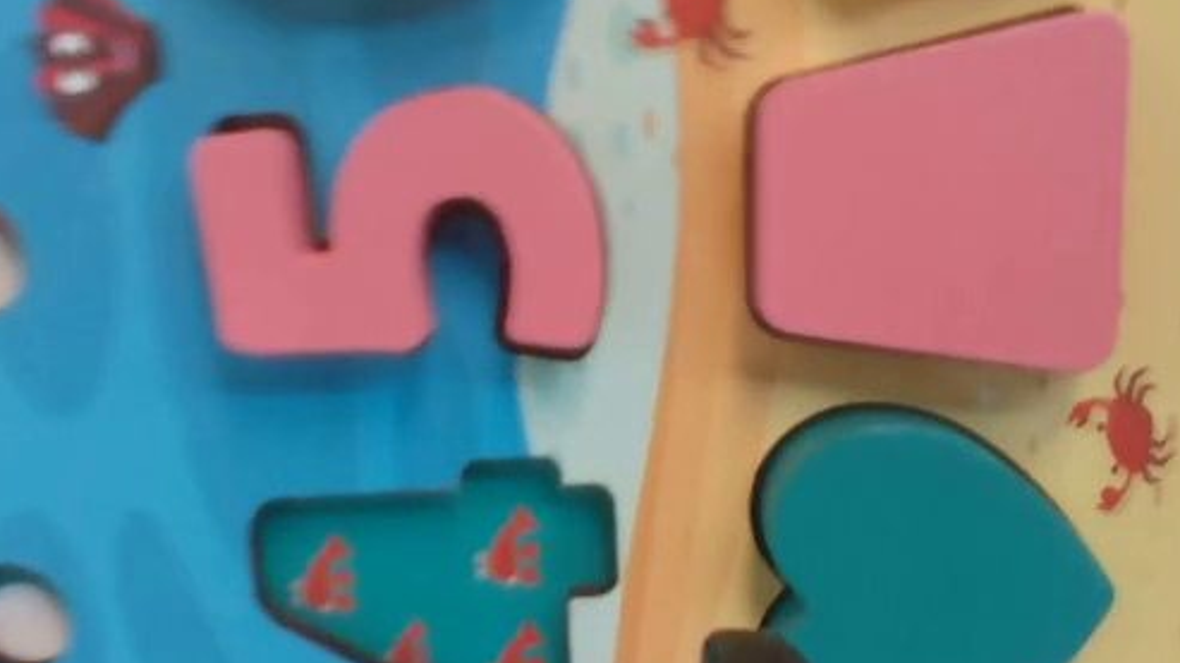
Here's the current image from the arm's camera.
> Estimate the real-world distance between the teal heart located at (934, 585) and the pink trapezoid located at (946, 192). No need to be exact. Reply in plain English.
Roughly 4 centimeters in a straight line.
